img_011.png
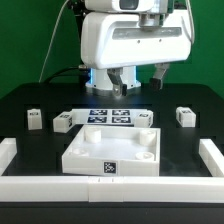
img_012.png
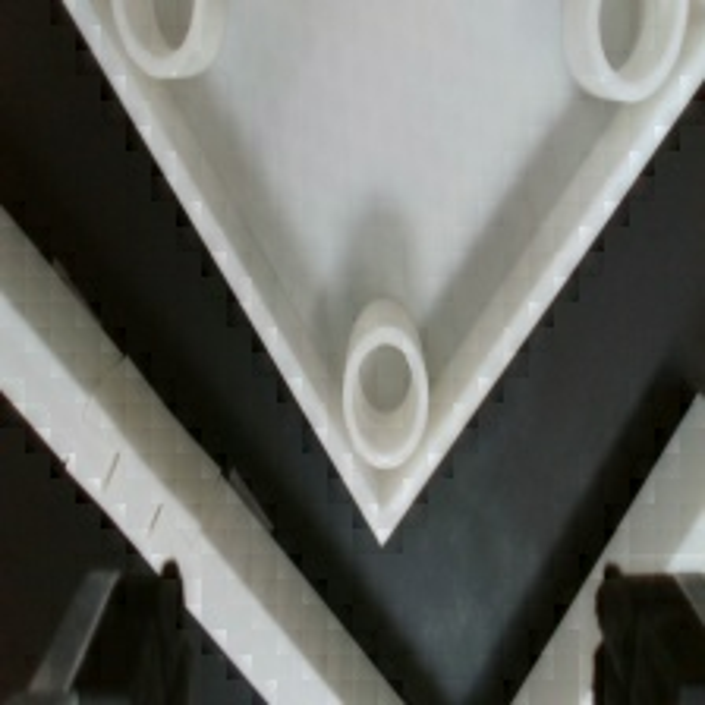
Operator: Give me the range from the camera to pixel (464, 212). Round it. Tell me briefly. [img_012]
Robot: Roughly 0.20 m from the viewpoint.
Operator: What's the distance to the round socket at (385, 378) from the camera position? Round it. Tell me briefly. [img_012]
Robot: 0.21 m, roughly.
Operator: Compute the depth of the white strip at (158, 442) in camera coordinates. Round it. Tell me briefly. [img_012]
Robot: Estimated at 0.21 m.
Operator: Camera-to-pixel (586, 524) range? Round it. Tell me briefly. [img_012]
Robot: 0.23 m, roughly.
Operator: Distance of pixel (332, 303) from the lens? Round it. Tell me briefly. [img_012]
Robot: It's about 0.21 m away.
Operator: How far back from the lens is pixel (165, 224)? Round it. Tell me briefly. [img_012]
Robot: Approximately 0.21 m.
